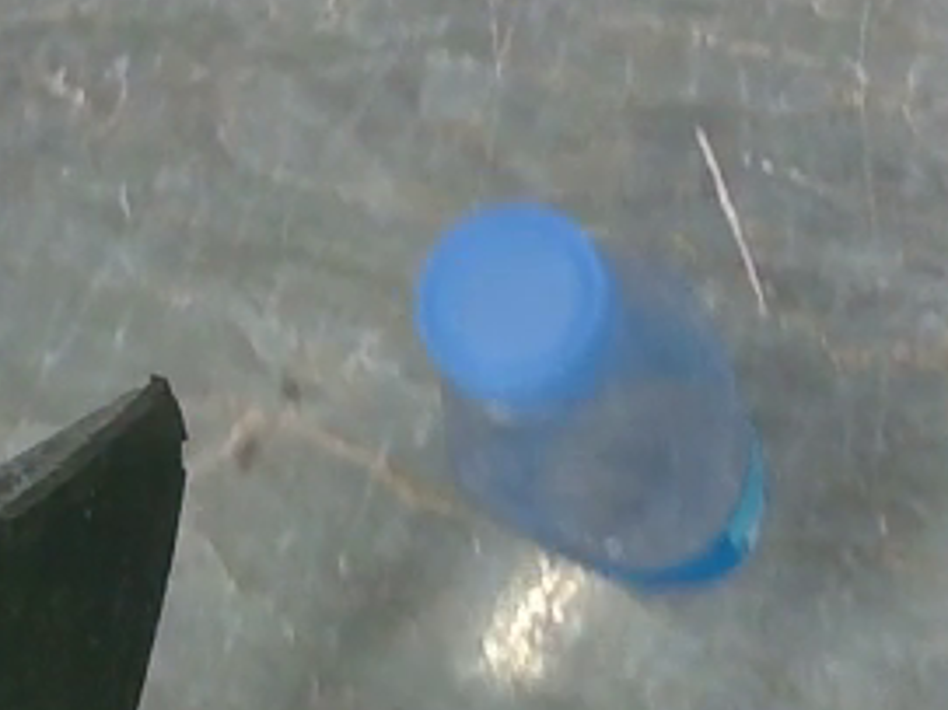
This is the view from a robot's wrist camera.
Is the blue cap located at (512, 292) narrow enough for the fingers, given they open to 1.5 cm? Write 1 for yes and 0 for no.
0
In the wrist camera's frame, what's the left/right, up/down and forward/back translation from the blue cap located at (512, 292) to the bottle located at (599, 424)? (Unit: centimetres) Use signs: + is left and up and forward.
-1.4, -2.4, 1.9
